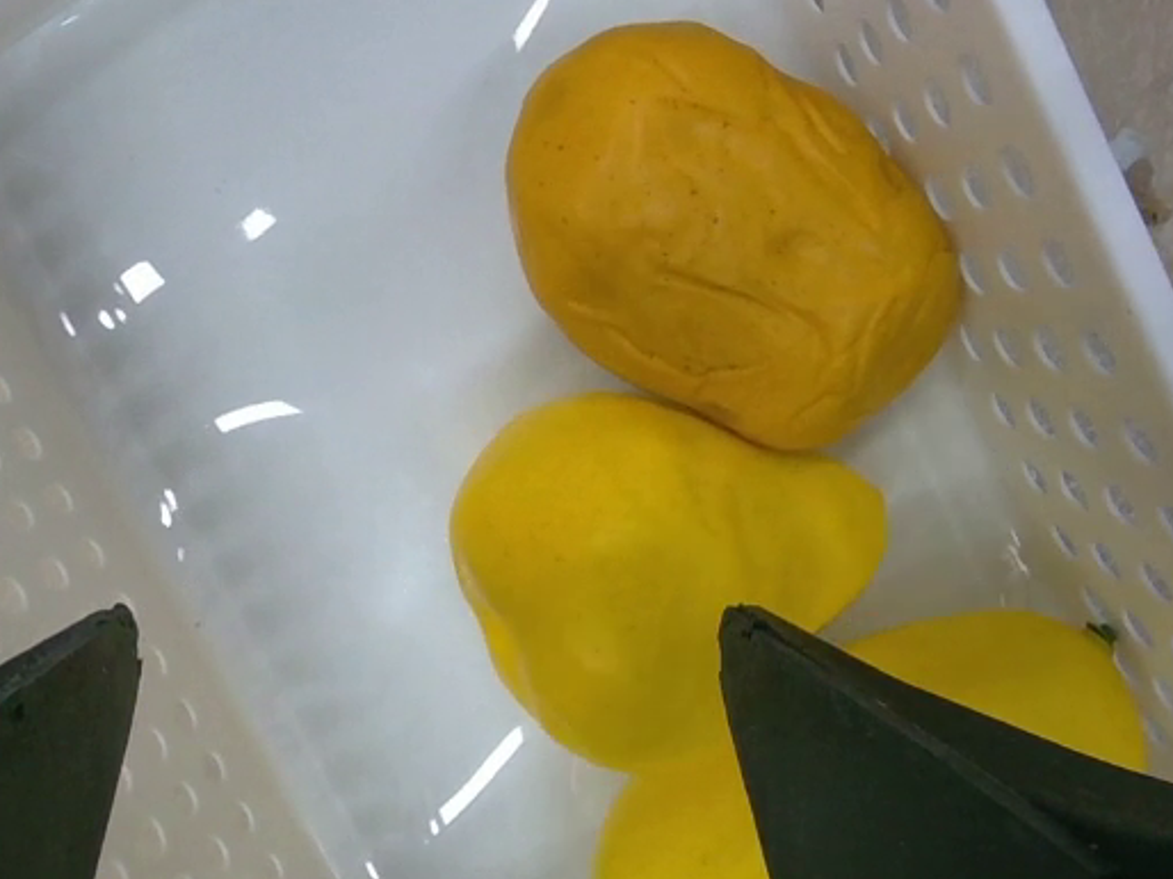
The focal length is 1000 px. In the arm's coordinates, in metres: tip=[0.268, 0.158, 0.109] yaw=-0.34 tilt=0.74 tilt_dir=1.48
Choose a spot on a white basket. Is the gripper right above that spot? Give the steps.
White basket: at (55, 174)
Spot straight below the gripper: (473, 603)
Offset right in the picture ≈ -0.112 m
Offset up in the picture ≈ 0.091 m
Picture right, in the arm's axes = (cos(yaw), sin(yaw)) = (cos(-0.34), sin(-0.34)) = (0.943, -0.333)
Picture up, in the arm's axes = (-sin(yaw), cos(yaw)) = (0.333, 0.943)
Move = offset right · picture right + offset up · picture up = -0.112 · (0.943, -0.333) + 0.091 · (0.333, 0.943) = (-0.075, 0.123) m
Goal = tip + move = (0.268, 0.158) + (-0.075, 0.123) = (0.193, 0.281) m
Length of the move = √((-0.075)² + 0.123²) = 0.144 m
Lined up (within 0.02 m)? 0.144 ≥ 0.02, so no
